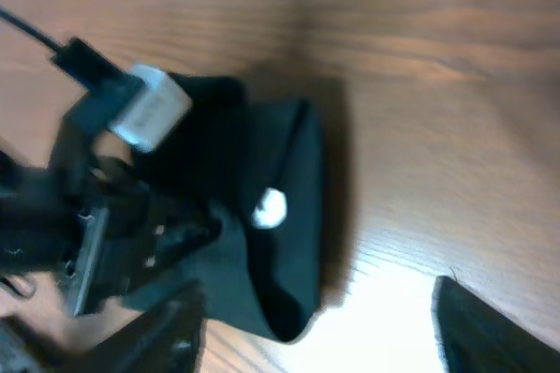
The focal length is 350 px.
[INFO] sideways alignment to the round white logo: 4cm left
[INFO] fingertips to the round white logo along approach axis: 16cm
